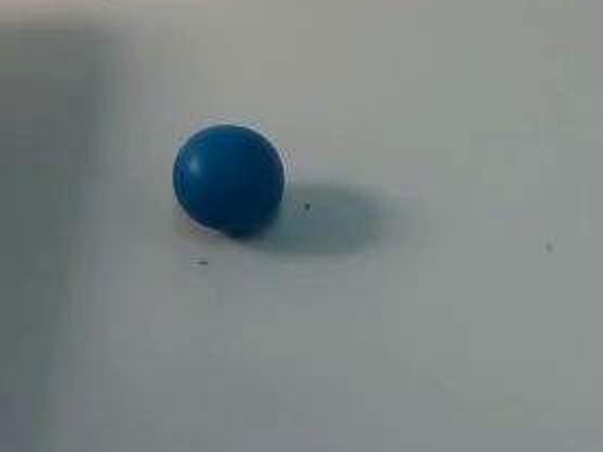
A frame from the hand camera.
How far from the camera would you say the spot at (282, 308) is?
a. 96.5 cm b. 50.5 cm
b.
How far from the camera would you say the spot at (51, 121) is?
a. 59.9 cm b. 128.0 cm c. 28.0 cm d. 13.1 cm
a.
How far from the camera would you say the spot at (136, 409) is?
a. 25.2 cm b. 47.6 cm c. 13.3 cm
b.
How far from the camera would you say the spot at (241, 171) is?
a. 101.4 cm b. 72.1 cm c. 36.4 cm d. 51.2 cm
d.
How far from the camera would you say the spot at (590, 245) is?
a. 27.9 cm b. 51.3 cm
b.
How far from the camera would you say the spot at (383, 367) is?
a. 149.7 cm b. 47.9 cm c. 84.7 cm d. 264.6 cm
b.
